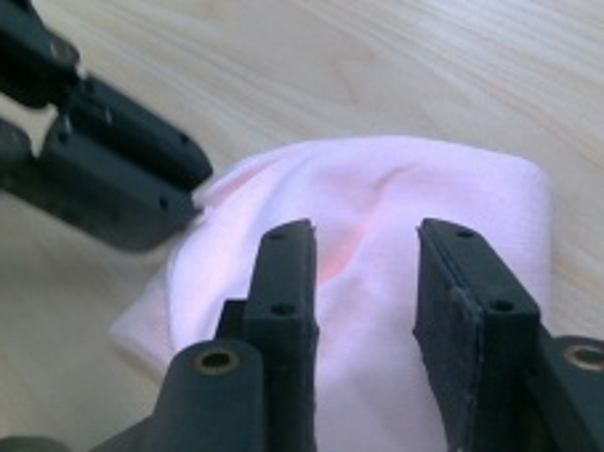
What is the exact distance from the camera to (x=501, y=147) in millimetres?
175

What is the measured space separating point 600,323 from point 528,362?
8.0 centimetres

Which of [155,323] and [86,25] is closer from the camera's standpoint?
[155,323]

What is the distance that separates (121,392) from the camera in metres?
0.146

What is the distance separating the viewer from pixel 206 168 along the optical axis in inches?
6.05

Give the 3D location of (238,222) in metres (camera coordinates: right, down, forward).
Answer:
(-0.015, -0.001, 0.137)

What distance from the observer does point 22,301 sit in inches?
6.56

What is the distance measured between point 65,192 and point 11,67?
0.036 meters

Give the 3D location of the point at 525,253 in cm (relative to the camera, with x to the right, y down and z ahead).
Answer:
(4.8, 0.6, 12.3)

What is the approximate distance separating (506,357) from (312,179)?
0.224 ft

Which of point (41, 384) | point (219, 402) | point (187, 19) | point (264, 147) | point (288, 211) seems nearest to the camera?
point (219, 402)

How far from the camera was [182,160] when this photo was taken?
0.492 feet

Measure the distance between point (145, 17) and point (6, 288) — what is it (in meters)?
0.129

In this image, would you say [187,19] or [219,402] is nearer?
[219,402]

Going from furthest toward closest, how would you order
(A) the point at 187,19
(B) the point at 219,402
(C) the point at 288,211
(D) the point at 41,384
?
(A) the point at 187,19
(D) the point at 41,384
(C) the point at 288,211
(B) the point at 219,402

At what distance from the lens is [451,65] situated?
0.655 ft

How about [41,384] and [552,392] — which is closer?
[552,392]

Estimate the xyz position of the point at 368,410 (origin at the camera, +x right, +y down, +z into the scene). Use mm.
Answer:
(11, 31, 97)

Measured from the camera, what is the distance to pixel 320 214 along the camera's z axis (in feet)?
0.411

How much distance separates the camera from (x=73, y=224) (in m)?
0.140

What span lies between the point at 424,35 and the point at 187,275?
0.133 metres

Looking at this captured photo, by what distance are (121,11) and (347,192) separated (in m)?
0.168

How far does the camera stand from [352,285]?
0.112m
